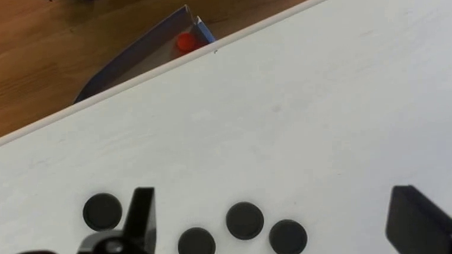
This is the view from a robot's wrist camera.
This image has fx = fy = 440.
breadth of the black chip near column 288, row 238 ... 0.032 m
the black chip near column 288, row 238 observed depth ... 0.362 m
